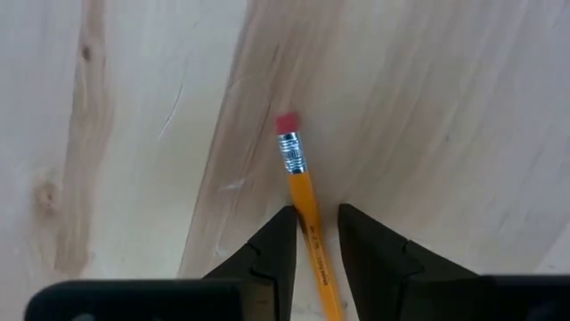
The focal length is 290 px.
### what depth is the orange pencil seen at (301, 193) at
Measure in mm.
95mm.

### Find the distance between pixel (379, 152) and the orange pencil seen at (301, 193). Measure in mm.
29mm.

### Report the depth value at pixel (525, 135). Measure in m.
0.092m.

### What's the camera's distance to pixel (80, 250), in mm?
105mm.

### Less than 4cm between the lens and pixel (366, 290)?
No.

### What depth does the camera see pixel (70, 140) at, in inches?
3.6in.

